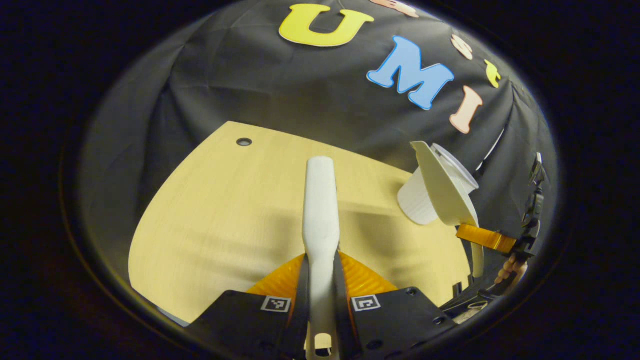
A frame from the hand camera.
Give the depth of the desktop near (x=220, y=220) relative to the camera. Roughly 286 millimeters.
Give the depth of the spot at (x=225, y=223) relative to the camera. Roughly 286 millimeters.
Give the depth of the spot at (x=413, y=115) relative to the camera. Roughly 584 millimeters.
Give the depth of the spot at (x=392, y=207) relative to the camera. Roughly 504 millimeters.
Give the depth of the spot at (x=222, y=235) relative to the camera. Roughly 264 millimeters.
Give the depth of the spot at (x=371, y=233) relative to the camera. Roughly 391 millimeters.
